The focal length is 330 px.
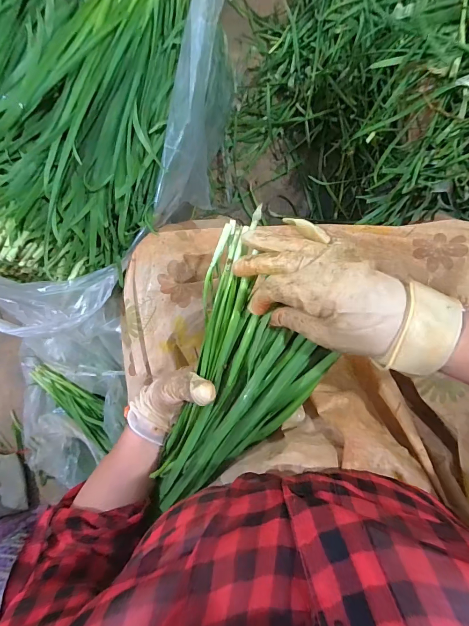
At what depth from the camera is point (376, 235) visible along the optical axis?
1.464ft

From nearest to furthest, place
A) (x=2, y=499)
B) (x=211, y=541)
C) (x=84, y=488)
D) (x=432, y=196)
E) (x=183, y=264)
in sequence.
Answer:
(x=211, y=541)
(x=84, y=488)
(x=183, y=264)
(x=432, y=196)
(x=2, y=499)

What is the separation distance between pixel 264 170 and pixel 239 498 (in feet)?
2.650

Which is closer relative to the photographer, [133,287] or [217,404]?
[217,404]

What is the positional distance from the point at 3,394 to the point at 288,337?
1155 mm

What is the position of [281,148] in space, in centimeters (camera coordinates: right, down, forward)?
(12.1, -42.9, 85.3)

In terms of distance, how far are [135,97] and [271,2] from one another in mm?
650

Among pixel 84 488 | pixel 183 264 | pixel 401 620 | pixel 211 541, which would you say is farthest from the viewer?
pixel 183 264

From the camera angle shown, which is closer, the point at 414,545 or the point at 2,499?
the point at 414,545

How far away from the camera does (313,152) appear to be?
0.817 m

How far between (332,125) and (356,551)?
85.3cm

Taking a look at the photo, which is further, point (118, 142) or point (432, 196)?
point (432, 196)

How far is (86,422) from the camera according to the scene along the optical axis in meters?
0.745

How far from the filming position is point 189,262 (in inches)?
16.50

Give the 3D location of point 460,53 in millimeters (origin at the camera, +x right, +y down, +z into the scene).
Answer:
(315, -363, 457)

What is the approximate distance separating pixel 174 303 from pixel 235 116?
0.636 metres

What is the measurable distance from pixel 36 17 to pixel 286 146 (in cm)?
56.9

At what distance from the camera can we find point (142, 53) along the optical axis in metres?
0.452

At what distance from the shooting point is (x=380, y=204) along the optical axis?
617mm

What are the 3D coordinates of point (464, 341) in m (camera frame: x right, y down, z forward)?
(0.144, 0.018, 0.205)

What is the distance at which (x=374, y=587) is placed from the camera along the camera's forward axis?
0.541ft

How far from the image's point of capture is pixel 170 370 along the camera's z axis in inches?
16.14

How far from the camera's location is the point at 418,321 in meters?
0.207
